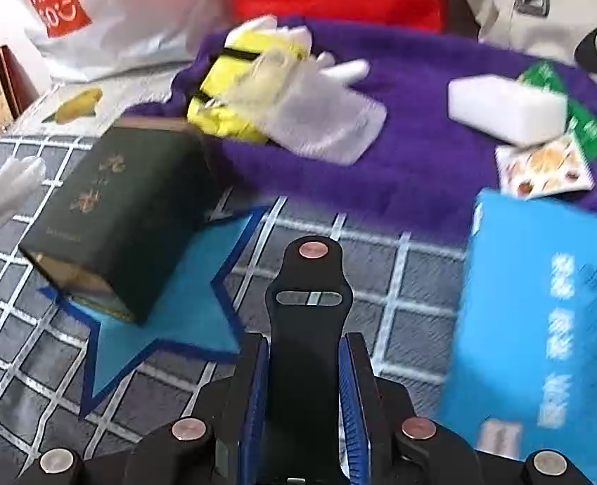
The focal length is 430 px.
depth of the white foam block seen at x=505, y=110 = 268 mm
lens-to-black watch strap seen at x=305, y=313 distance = 124 mm
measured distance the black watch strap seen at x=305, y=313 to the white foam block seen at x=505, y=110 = 232 mm
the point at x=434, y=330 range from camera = 222 mm
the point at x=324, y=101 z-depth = 317 mm
